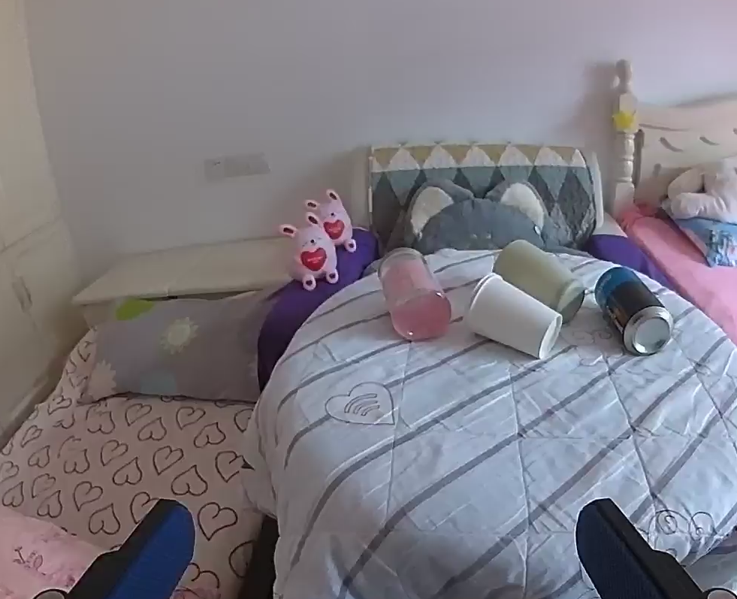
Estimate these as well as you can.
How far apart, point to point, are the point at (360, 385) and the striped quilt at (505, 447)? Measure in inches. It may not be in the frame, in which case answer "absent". 6.3
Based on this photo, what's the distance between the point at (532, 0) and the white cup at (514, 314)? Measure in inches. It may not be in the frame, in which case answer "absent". 48.6
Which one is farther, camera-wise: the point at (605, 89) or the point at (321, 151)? point at (321, 151)
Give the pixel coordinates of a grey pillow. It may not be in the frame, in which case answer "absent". (175, 346)
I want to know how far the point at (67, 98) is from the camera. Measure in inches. 60.7
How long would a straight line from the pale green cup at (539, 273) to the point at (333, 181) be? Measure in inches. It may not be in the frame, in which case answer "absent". 45.3
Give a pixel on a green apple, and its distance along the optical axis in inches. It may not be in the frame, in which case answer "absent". absent
